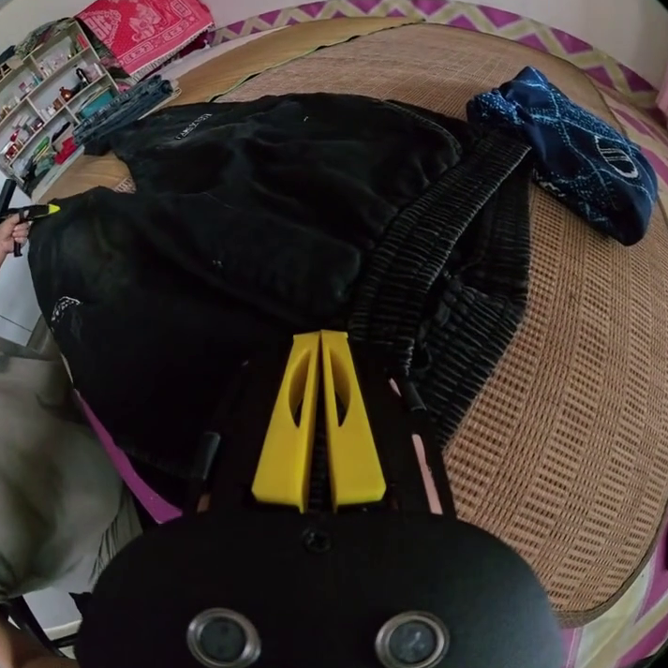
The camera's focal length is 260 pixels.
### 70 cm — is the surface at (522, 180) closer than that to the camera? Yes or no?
Yes.

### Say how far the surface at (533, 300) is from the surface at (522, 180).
18.9 cm.

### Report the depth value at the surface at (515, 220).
26.5 cm.

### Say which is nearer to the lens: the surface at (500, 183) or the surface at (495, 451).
The surface at (495, 451).

